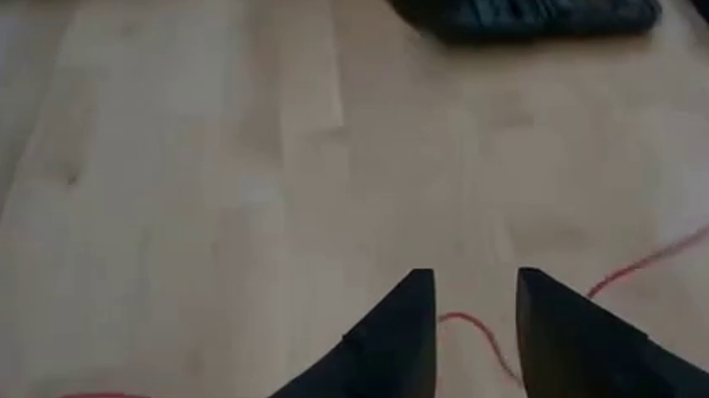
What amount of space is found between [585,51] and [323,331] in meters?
0.288

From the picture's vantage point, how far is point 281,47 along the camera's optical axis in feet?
1.433

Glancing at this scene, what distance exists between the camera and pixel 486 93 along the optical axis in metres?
0.384

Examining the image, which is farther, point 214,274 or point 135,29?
point 135,29

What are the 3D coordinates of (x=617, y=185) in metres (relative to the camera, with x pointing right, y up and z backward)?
(0.164, 0.008, -0.323)

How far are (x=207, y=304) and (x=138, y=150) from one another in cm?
13.5

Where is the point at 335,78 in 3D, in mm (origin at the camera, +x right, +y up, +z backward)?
(-13, 90, -410)

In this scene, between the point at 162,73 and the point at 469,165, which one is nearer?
the point at 469,165

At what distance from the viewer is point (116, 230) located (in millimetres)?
347

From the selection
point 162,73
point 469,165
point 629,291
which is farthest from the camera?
point 162,73

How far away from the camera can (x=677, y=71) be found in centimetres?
37.6

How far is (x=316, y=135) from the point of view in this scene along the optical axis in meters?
0.377

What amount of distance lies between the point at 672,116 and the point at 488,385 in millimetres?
232

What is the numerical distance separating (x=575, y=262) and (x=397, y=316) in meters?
0.246

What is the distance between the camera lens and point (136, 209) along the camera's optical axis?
14.00 inches

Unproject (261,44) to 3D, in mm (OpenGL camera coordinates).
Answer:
(-72, 122, -442)

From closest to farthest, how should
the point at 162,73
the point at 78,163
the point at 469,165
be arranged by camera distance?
the point at 469,165, the point at 78,163, the point at 162,73

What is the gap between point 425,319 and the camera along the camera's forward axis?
8.1 cm

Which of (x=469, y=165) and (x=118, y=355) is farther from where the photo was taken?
(x=469, y=165)

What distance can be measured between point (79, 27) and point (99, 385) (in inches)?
12.44

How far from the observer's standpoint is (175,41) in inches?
17.93

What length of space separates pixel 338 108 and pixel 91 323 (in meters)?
0.200

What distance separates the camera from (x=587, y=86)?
377mm
